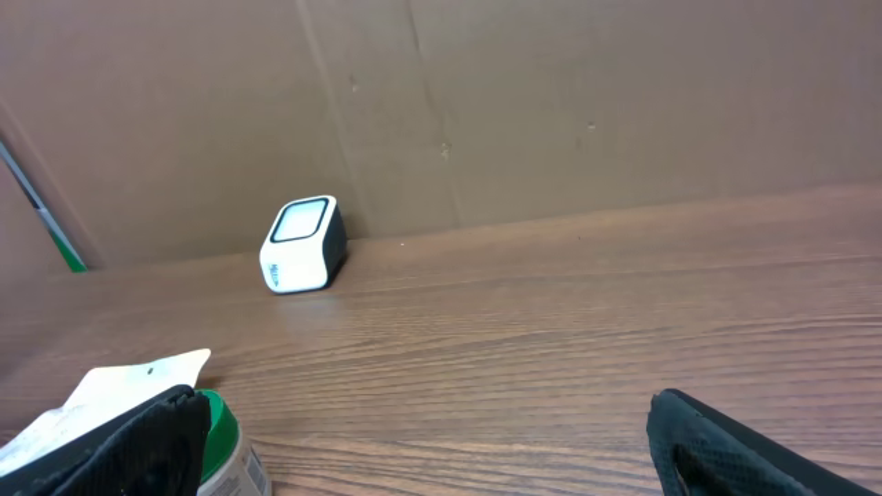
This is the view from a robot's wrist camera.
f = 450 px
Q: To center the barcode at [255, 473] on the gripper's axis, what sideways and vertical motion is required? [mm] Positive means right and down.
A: (-119, 183)
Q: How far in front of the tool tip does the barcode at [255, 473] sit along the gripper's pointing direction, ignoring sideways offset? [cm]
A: 12.9
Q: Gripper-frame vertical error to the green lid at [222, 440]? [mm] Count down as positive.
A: 142
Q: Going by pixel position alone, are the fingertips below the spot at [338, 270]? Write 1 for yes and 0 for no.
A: 1
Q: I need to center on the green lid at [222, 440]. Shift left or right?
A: left
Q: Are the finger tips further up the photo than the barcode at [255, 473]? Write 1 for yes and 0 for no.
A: 1
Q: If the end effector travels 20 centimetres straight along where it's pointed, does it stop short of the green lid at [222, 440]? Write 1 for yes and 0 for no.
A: 0
